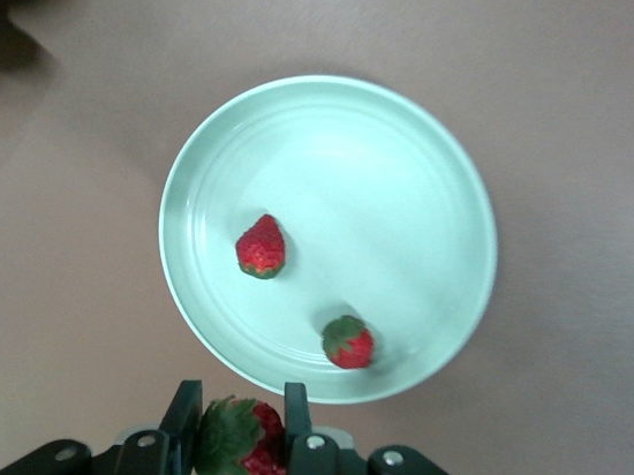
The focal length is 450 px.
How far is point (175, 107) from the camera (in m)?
0.289
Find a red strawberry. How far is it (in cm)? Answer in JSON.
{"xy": [239, 445], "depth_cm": 13.0}
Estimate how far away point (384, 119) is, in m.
0.242
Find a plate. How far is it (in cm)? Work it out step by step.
Pixel: (375, 195)
Edges: (159, 239), (496, 239)
Size in the image = 496 - 159 = 337 px
Real size: about 19.9 cm
Distance = focal length * real size / size in the image = 450 * 19.9 / 337 = 26.6 cm
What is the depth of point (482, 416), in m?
0.289
